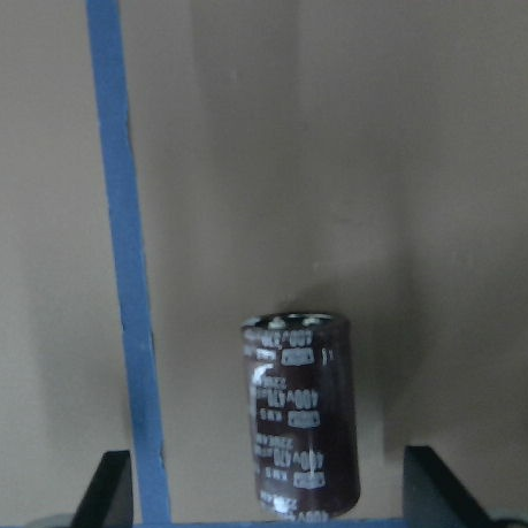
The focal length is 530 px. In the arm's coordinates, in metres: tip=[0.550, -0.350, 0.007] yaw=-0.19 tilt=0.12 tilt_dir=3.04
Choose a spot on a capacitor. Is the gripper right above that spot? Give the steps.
Capacitor: pixel (300, 413)
Spot straight below the gripper: (264, 468)
Gap right in the picture ~ 0.010 m
Gap up in the picture ~ 0.025 m
Picture right, in the arm's axes = (cos(yaw), sin(yaw)) = (cos(-0.19), sin(-0.19)) = (0.982, -0.189)
Picture up, in the arm's axes = (-sin(yaw), cos(yaw)) = (0.189, 0.982)
Move = gap right * picture right + gap up * picture up = 0.010 * (0.982, -0.189) + 0.025 * (0.189, 0.982) = (0.015, 0.023) m
New position = tip + move = (0.550, -0.350) + (0.015, 0.023) = (0.565, -0.327) m
Length of the move = sqrt(0.015**2 + 0.023**2) = 0.027 m
Lined up (within 0.02 m)? 0.027 >= 0.02, so no
